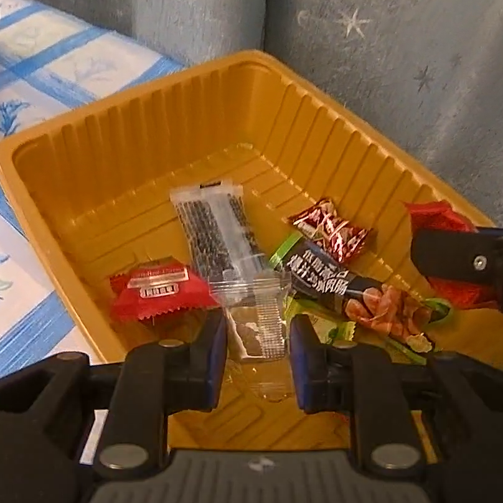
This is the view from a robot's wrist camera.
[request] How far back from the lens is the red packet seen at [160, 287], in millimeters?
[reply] 219
